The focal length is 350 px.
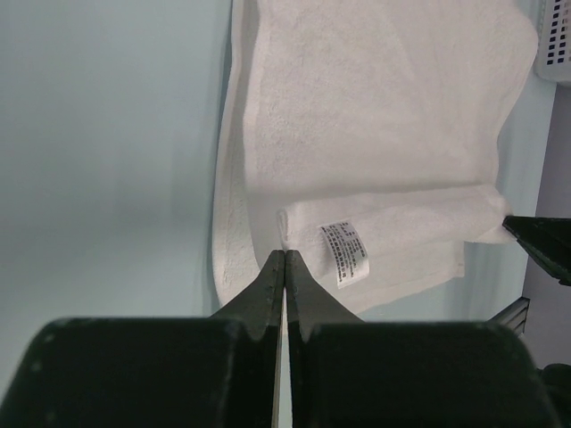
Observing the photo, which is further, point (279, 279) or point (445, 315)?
point (445, 315)

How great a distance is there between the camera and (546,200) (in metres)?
0.704

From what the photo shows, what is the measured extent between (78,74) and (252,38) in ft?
0.280

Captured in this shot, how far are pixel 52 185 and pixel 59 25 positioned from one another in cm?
5.9

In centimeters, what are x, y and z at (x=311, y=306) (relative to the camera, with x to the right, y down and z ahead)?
(0.6, 2.2, 8.6)

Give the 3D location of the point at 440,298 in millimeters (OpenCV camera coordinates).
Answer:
(181, 97, 414)

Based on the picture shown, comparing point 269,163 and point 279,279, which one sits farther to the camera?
point 269,163

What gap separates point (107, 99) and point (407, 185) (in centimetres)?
24.4

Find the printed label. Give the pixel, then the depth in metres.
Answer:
(347,253), 0.177 metres

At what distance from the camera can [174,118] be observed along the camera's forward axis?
161 millimetres

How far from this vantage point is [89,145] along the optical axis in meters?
0.139

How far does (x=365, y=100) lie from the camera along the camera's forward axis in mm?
248

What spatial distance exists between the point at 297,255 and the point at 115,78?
0.103 metres

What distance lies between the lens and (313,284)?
0.338 ft

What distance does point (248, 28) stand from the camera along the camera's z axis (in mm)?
177

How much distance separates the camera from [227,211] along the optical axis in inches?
7.37

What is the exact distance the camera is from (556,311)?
2.339 ft

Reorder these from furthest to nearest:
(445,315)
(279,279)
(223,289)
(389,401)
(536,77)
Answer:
(536,77) → (445,315) → (223,289) → (279,279) → (389,401)
